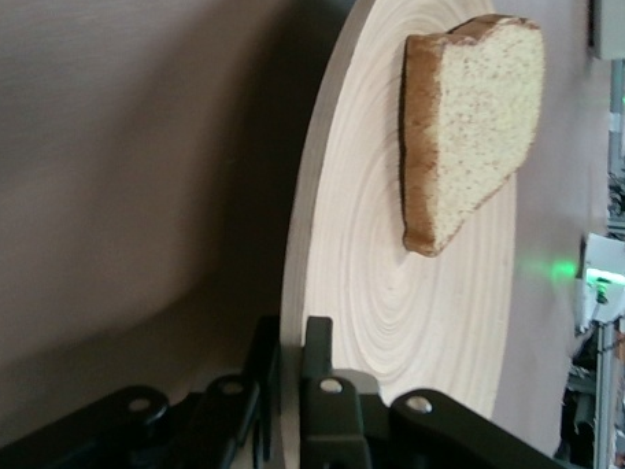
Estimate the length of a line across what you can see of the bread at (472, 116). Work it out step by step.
Real size: about 10.4 cm
Edge pixels: (472, 18), (472, 213)
Size in pixels = 213 - 18 = 195 px
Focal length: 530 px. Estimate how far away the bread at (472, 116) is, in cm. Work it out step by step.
Depth = focal length * real size / size in pixels = 530 * 10.4 / 195 = 28.3 cm
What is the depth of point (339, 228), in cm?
20.3
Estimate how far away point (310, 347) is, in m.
0.140
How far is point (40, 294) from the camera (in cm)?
13.6
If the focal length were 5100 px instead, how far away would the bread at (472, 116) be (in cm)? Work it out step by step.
Depth = focal length * real size / size in pixels = 5100 * 10.4 / 195 = 272.0 cm
